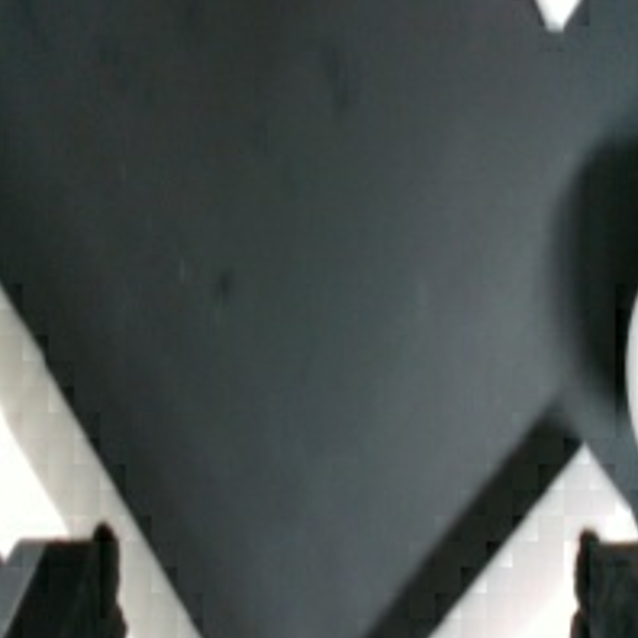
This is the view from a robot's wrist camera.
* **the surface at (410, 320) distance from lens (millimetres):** 198
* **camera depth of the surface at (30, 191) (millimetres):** 182
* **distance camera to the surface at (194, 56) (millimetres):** 178
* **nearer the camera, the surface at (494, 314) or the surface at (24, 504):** surface at (24, 504)
